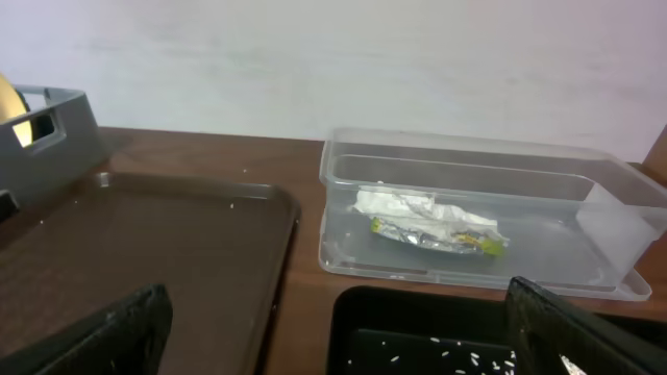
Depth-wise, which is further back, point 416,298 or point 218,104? point 218,104
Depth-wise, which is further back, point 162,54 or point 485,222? point 162,54
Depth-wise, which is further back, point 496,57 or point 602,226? point 496,57
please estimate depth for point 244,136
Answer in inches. roughly 24.2 in
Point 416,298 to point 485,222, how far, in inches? roughly 4.7 in
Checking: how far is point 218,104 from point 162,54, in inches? roughly 4.6 in
